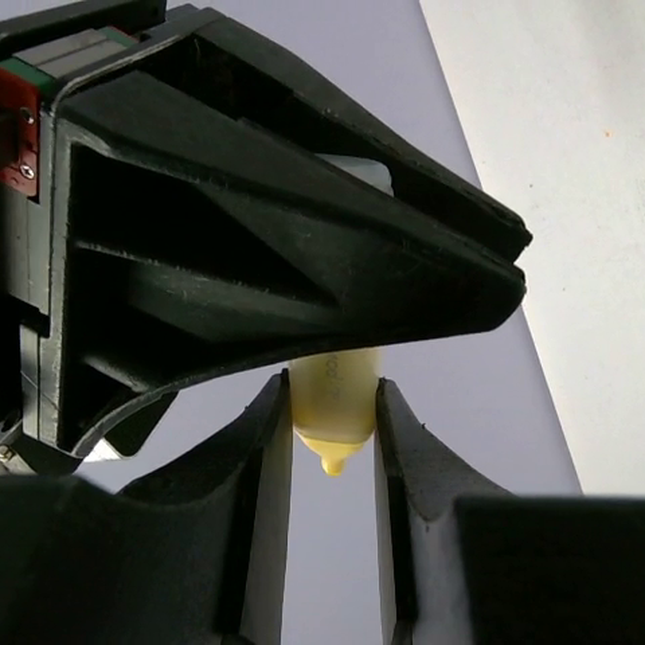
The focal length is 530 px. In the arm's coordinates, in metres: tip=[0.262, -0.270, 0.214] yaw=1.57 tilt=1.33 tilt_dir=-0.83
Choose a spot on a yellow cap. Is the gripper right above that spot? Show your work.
Yellow cap: at (333, 453)
Where the gripper would land: right of the image
Offset right in the image ≈ 0.017 m, ignoring height (the point only appears left of the landing spot because of the viewpoint)
Offset up in the image ≈ 0.000 m
Image right, in the arm's axes = (cos(yaw), sin(yaw)) = (cos(1.57), sin(1.57)) = (0.001, 1.000)
Image up, in the arm's axes = (-sin(yaw), cos(yaw)) = (-1.000, 0.001)
Move = offset right * image right + offset up * image up = 0.017 * (0.001, 1.000) + 0.000 * (-1.000, 0.001) = (0.000, 0.017) m
Target = tip + move = (0.262, -0.270) + (0.000, 0.017) = (0.262, -0.253) m
Length of the move = sqrt(0.000^2 + 0.017^2) = 0.017 m
Lined up (within 0.02 m)? 0.017 < 0.02, so yes
